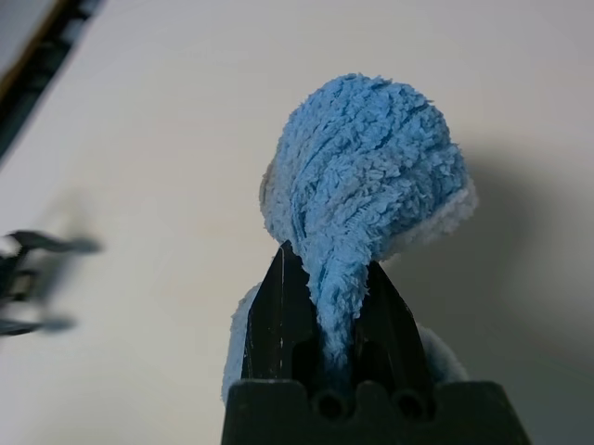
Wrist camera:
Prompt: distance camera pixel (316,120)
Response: approximately 10.7 centimetres

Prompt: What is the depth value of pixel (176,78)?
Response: approximately 45.6 centimetres

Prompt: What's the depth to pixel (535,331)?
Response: approximately 16.8 centimetres

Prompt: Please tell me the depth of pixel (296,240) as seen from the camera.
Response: approximately 10.1 centimetres

